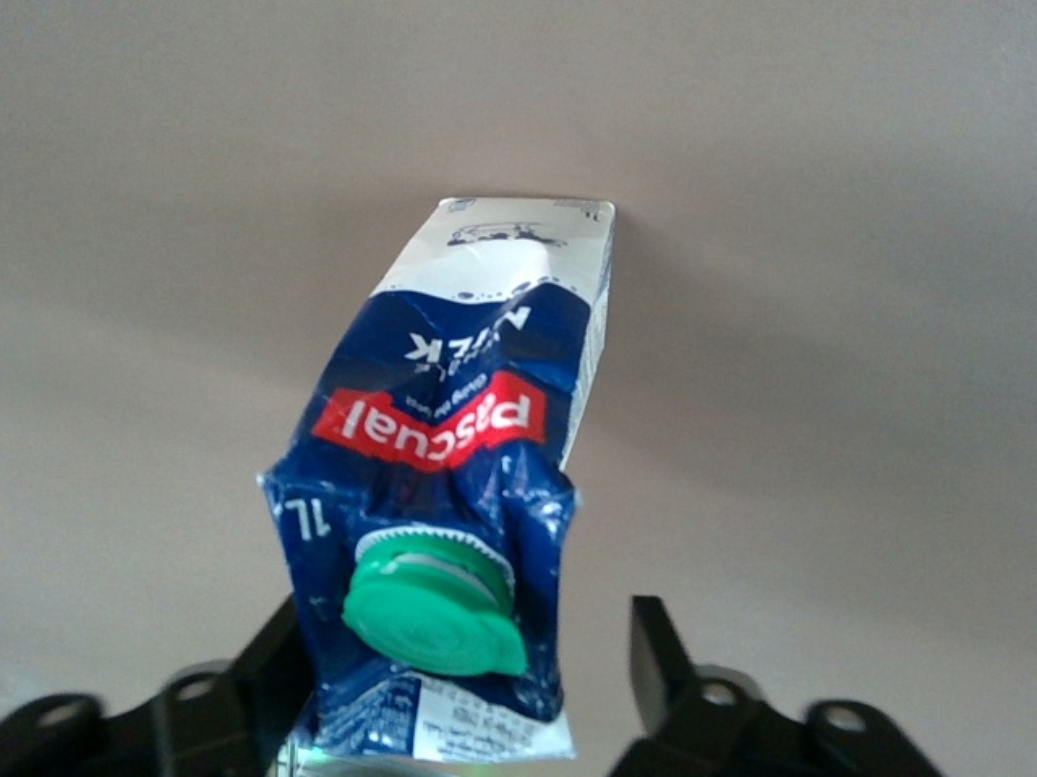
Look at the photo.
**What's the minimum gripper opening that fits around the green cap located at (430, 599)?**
About 1.2 in.

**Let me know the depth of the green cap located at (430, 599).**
About 4.2 in.

